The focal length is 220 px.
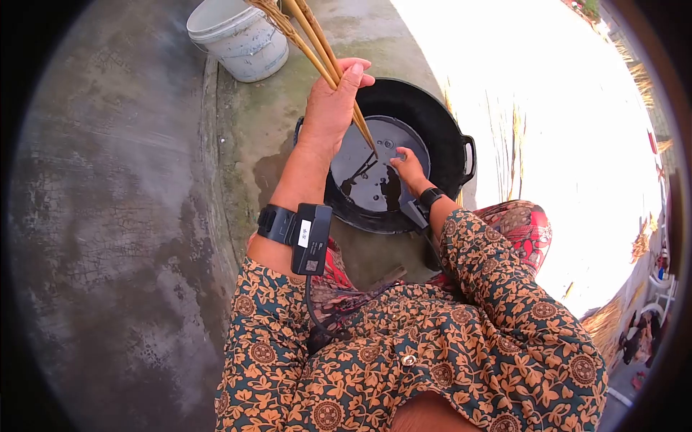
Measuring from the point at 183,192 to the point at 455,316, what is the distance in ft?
2.457

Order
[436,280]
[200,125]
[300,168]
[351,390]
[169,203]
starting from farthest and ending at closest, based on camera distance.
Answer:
[200,125], [169,203], [436,280], [300,168], [351,390]

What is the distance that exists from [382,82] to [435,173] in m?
0.326

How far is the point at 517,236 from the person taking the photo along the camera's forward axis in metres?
0.279

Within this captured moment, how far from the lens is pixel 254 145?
2.397 ft

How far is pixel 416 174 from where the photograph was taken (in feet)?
1.484

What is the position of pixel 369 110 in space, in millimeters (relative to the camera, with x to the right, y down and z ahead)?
(80, -386, 679)

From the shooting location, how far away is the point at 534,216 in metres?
0.259

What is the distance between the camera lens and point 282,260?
22.6 centimetres

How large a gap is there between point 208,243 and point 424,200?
26.73 inches

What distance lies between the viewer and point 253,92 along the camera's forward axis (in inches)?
28.22

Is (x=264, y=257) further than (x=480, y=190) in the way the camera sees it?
No

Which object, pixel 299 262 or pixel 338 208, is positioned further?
pixel 338 208

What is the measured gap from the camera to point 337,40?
68.4 centimetres

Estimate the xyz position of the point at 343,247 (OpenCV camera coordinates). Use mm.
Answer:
(-7, 77, 744)

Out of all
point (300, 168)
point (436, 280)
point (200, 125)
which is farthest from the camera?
point (200, 125)

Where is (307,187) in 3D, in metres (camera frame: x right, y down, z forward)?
(-0.040, -0.039, 0.229)

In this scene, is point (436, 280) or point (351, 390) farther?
point (436, 280)

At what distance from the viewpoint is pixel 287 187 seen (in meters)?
0.227

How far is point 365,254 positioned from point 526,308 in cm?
58.2

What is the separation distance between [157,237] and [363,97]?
0.740 meters

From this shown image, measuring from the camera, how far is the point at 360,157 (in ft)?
4.806

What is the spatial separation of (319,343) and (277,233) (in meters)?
0.209
